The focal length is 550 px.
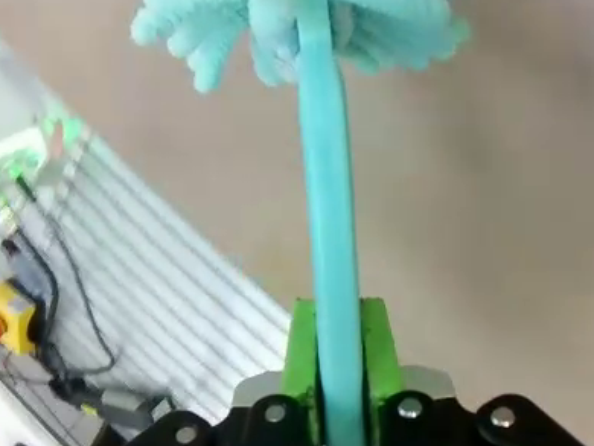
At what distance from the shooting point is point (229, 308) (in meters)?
0.57

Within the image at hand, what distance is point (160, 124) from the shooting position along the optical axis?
348 millimetres

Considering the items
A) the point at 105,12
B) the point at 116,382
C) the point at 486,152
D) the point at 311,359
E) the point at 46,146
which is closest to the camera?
the point at 311,359

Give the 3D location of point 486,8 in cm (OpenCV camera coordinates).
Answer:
(9.2, -10.4, 24.3)

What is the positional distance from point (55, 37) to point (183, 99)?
0.13 m

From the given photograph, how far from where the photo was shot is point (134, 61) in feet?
1.12

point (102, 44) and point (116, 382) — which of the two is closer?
point (102, 44)

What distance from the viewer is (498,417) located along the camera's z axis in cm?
9.3

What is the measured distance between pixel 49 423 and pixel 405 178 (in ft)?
2.31

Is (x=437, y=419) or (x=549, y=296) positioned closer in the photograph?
(x=437, y=419)

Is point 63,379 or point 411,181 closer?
point 411,181

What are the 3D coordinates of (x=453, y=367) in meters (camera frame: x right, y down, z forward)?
(0.095, 0.091, 0.323)

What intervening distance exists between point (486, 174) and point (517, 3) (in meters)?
0.09

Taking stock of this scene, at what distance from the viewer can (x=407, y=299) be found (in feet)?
1.05

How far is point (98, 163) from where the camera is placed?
583 millimetres

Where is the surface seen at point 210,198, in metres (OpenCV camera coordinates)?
(-0.056, -0.015, 0.352)

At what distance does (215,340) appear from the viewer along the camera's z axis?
599 mm

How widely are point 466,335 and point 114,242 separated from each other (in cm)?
43.5

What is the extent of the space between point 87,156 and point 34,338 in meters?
0.31

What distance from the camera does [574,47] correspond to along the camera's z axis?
0.760 ft

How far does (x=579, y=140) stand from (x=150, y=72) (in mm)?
260

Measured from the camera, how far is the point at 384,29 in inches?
4.27

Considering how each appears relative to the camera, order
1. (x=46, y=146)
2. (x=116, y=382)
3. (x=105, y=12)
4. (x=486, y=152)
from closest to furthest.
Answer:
(x=486, y=152), (x=105, y=12), (x=46, y=146), (x=116, y=382)
